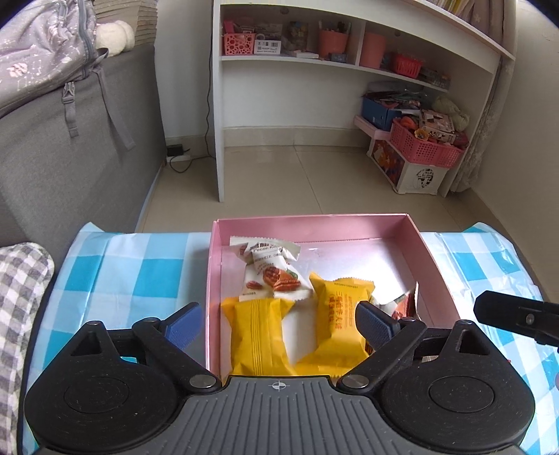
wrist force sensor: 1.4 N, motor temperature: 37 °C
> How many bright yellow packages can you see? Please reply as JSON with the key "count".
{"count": 2}
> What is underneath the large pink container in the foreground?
a blue and white patterned cloth
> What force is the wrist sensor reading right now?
1.4 N
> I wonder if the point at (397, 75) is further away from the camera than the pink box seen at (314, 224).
yes
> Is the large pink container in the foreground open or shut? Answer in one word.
Open
